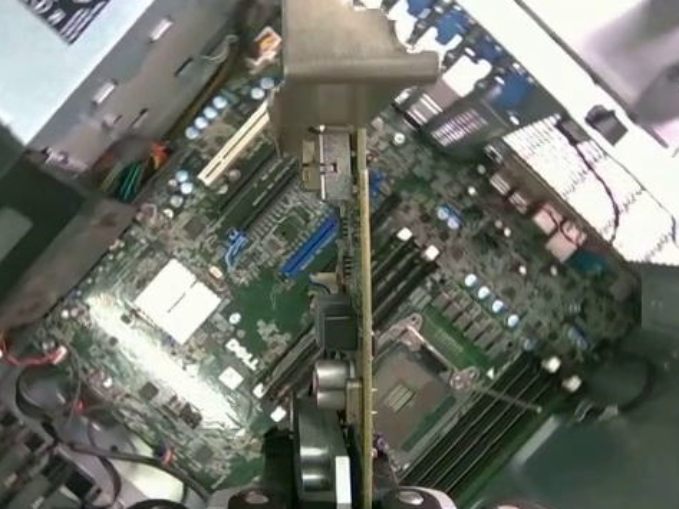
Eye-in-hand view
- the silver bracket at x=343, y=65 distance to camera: 9.6 cm
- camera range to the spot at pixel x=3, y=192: 22.8 cm
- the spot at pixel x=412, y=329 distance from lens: 39.2 cm
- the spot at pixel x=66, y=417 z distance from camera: 36.3 cm
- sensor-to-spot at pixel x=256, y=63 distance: 35.7 cm
